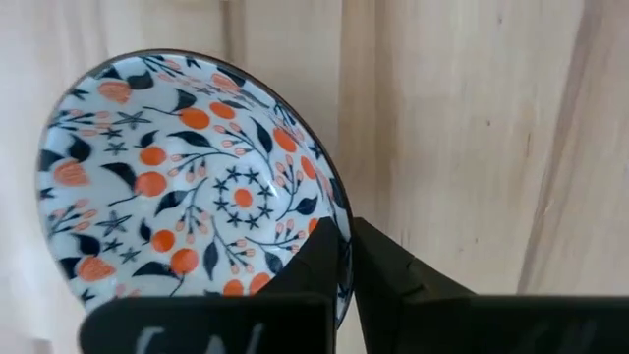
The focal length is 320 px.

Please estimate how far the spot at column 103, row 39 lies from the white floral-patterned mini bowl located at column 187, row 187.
~8.1 cm.
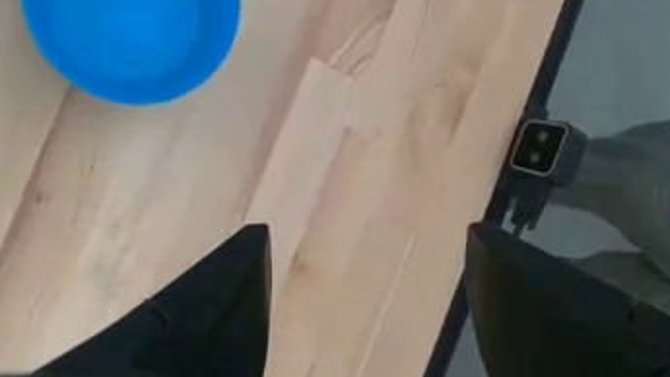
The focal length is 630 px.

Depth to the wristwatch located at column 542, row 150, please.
~50.0 cm.
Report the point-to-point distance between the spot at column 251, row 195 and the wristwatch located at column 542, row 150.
~23.3 cm.
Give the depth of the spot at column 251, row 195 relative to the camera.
~43.8 cm.
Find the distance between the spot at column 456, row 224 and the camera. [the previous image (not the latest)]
~15.2 cm.
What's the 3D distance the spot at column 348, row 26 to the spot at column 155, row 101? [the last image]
~16.3 cm.
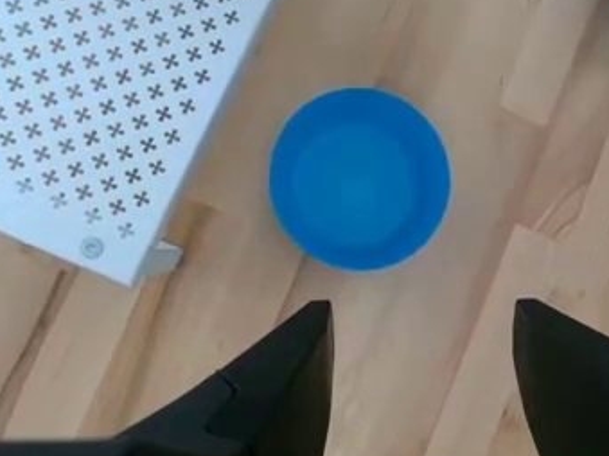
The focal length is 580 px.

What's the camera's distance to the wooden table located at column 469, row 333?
~42.6 cm.
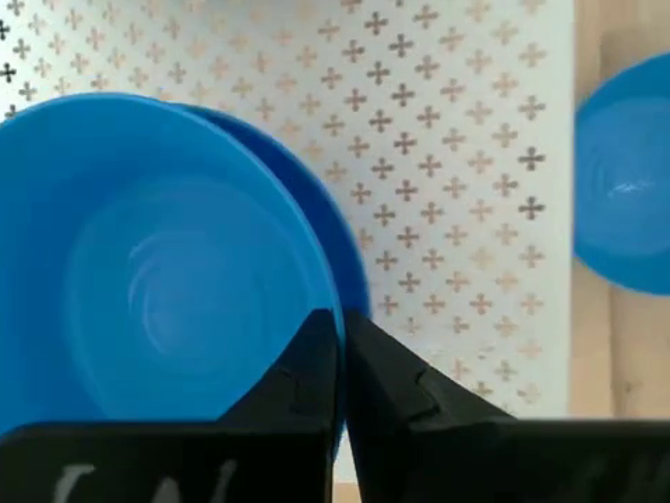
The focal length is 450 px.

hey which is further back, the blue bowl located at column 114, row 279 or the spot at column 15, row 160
The blue bowl located at column 114, row 279.
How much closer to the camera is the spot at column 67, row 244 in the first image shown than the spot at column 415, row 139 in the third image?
27.9 cm.
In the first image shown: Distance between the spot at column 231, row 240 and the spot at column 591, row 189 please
~16.9 cm.
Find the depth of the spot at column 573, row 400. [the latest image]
~29.9 cm.
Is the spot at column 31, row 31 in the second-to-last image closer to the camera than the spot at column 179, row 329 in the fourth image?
Nope.
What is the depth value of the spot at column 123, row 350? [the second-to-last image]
~41.0 cm.
